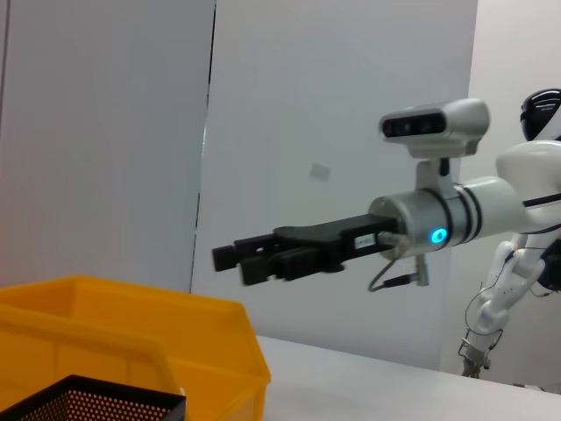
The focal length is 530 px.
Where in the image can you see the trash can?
(132, 333)

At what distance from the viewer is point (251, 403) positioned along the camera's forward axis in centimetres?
44.6

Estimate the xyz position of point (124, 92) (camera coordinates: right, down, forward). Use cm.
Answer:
(-18.6, -15.0, 66.6)

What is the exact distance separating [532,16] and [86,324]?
8.336 ft

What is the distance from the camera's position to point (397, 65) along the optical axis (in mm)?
799

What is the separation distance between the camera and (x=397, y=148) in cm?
80.3

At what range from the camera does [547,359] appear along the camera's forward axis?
2.473 metres

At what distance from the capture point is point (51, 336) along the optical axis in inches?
15.35

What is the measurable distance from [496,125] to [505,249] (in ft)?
2.014

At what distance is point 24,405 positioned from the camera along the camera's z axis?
271mm

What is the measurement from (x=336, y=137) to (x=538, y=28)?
1996 mm

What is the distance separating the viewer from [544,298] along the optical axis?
247.1cm

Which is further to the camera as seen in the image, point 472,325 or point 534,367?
point 534,367

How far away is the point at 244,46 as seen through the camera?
860 millimetres

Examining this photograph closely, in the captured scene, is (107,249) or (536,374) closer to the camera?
(107,249)

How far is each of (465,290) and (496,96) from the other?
894mm

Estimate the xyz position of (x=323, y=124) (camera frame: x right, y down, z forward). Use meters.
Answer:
(0.076, -0.137, 0.831)

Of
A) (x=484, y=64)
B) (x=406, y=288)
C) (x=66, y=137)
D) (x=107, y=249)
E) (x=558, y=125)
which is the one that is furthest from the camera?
(x=484, y=64)
